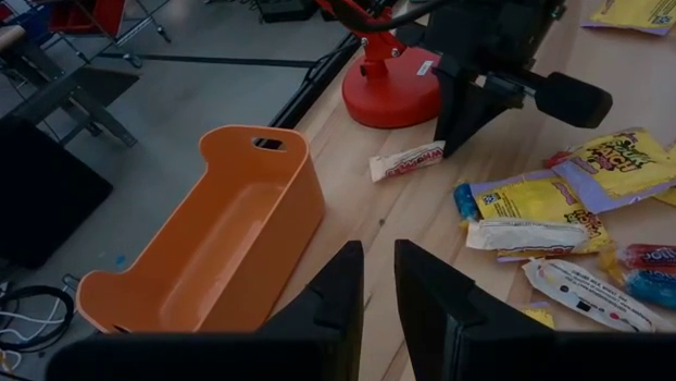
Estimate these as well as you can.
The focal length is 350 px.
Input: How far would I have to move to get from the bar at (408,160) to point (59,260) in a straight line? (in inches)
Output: Somewhere around 87.5in.
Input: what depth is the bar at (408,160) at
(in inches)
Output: The camera is 13.5in from the bar at (408,160).
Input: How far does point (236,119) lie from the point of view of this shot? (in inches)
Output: It's roughly 84.1in from the lens.
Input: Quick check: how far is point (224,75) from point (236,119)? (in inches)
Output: 24.8in
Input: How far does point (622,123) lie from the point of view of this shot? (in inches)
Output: The depth is 11.7in.
